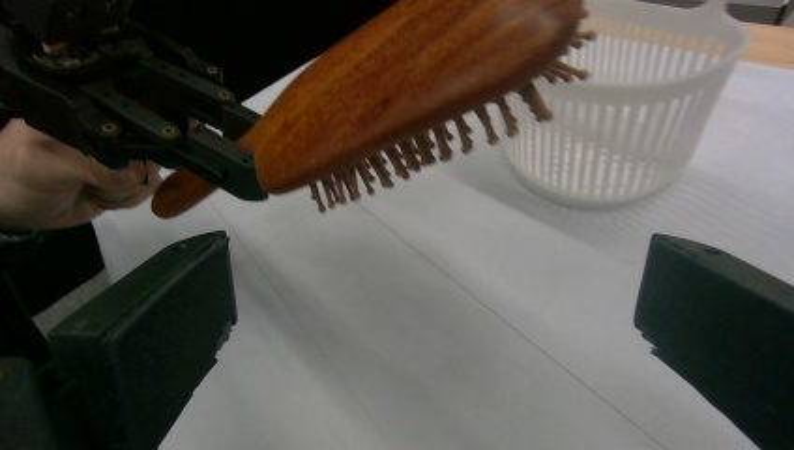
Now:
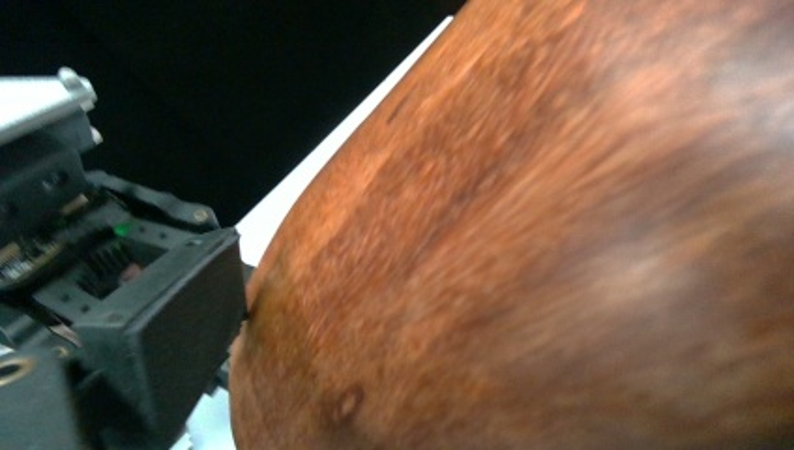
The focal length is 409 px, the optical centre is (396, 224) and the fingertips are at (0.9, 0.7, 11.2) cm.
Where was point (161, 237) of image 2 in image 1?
[181, 76]
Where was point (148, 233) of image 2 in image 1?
[170, 70]
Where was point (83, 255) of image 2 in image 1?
[112, 73]
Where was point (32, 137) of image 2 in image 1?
out of view
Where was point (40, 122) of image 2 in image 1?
out of view
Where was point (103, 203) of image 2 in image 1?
[134, 37]
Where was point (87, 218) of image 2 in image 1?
[123, 43]
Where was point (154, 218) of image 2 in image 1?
[174, 62]
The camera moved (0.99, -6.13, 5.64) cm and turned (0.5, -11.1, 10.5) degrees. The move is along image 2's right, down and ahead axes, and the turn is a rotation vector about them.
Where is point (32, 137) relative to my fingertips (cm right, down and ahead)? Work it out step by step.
Match in image 1: out of view, so can't triangulate
Depth by eye ≈ 13.8 cm
Right of the camera = (x − centre x) × depth / focal length = (32 − 396) × 13.8 / 409 = -12.3 cm
Down from the camera = (y − centre y) × depth / focal length = (137 − 224) × 13.8 / 409 = -2.9 cm
From the fingertips = (right, down, depth) − fingertips = (-12.3, -2.9, 13.8) − (0.9, 0.7, 11.2) = (-13.2, -3.6, 2.6) cm
Between the fingers? no
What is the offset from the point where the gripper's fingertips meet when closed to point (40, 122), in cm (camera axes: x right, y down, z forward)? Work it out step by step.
Match in image 1: out of view, so can't triangulate
Depth by eye ≈ 13.3 cm
Right of the camera = (x − centre x) × depth / focal length = (40 − 396) × 13.3 / 409 = -11.6 cm
Down from the camera = (y − centre y) × depth / focal length = (122 − 224) × 13.3 / 409 = -3.3 cm
From the fingertips = (right, down, depth) − fingertips = (-11.6, -3.3, 13.3) − (0.9, 0.7, 11.2) = (-12.5, -4.0, 2.1) cm
Between the fingers? no
